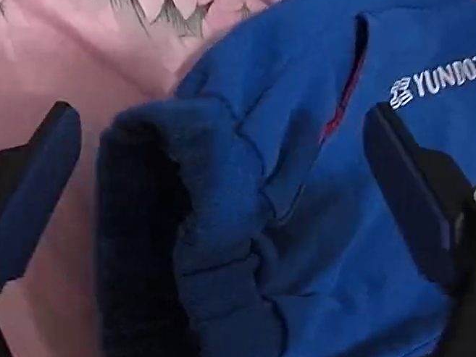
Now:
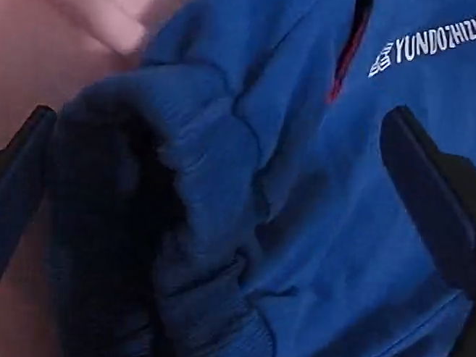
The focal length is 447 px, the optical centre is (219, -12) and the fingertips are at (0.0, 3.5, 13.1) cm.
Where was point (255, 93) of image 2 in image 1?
[255, 117]
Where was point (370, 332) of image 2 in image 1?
[390, 338]
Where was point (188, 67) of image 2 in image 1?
[199, 99]
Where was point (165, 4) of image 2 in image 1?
[193, 59]
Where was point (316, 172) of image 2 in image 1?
[331, 193]
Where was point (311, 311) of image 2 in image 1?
[332, 316]
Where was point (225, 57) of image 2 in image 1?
[230, 91]
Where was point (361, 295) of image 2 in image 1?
[386, 307]
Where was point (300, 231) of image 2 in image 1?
[315, 241]
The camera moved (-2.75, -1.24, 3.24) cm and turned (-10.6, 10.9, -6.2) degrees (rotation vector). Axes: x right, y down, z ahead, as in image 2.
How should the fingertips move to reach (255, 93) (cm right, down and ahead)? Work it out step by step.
Match in image 1: (255, 117)
Lens distortion: small
Without the rotation = (255, 117) rotated by (10.6, -10.9, 6.2) degrees = (160, 30)
Disparity in x = 160 − 255 = -95 px
Pixels from centre = 160 − 219 = -59 px
Depth = (focal length × move right − pixels from centre × move ahead) / disparity = (447 × (-2.75) − (-59) × 3.24) / (-95) = (-1229.25 − (-191.16)) / (-95) = -1038.09 / (-95) = 10.9 cm
Right of the camera = (x − centre x) × depth / focal length = (255 − 219) × 10.9 / 447 = 0.9 cm
Down from the camera = (y − centre y) × depth / focal length = (93 − (-12)) × 10.9 / 447 = 2.6 cm
From the fingertips = (right, down, depth) − fingertips = (0.9, 2.6, 10.9) − (0.0, 3.5, 13.1) = (0.9, -0.9, -2.2) cm
If I closed now, would that point be between the fingertips? maybe
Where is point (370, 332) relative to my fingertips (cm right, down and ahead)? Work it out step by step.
Match in image 1: (390, 338)
Lens distortion: large, but it has little effect on this depth
Without the rotation = (390, 338) rotated by (10.6, -10.9, 6.2) degrees = (256, 219)
Disparity in x = 256 − 370 = -114 px
Pixels from centre = 256 − 219 = 37 px
Depth = (focal length × move right − pixels from centre × move ahead) / disparity = (447 × (-2.75) − 37 × 3.24) / (-114) = (-1229.25 − 119.88) / (-114) = -1349.13 / (-114) = 11.8 cm
Right of the camera ≈ 5.4 cm
Down from the camera ≈ 12.4 cm
From the fingertips = (right, down, depth) − fingertips = (5.4, 12.4, 11.8) − (0.0, 3.5, 13.1) = (5.4, 8.9, -1.3) cm
If I closed now, would that point be between the fingertips? no
